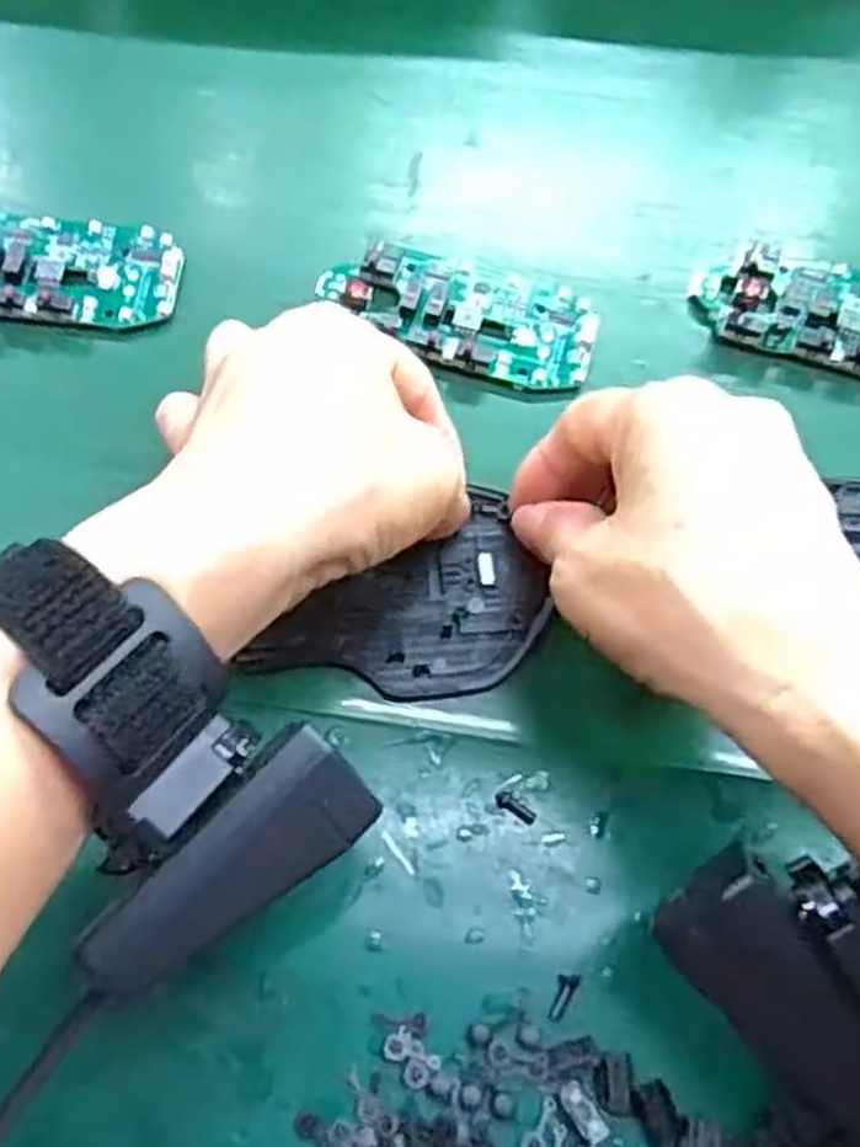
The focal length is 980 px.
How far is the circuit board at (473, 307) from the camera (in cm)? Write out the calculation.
Endpoints: (318, 278), (591, 353)
Physical size: about 9.9 cm
Apparent size = sqrt((591 - 318)^2 + (353 - 278)^2) = 283 px
Distance = focal length * physical size / apparent size = 980 * 9.9 / 283 = 34.3 cm
